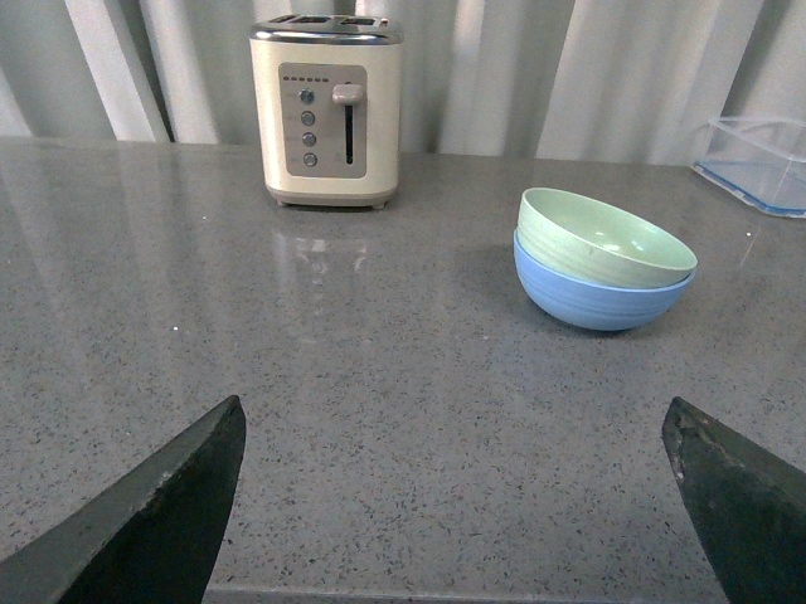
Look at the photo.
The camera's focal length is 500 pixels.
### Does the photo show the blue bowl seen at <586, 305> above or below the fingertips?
Above.

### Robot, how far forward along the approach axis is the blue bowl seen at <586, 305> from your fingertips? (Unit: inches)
8.9 in.

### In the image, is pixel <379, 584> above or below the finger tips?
Below.

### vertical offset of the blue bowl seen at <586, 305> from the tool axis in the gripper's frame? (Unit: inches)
4.0 in down.

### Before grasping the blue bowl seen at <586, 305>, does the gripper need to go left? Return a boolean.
False

